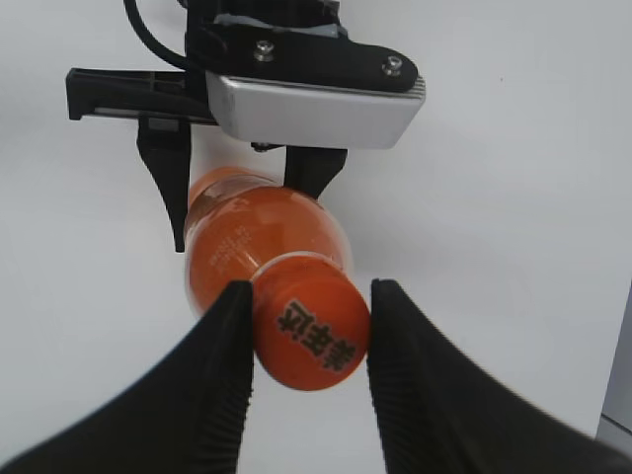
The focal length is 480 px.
Input: If the jaws kept going straight ahead, would they pass within 8.2mm of the bottle seen at [257, 238]?
Output: No
Input: Quick check: fingertips to the bottle seen at [257, 238], along the approach axis, how far?
Output: Approx. 29mm.
Input: State the distance between the gripper fingertips and the cap seen at [311, 334].
Output: 9mm in a straight line.
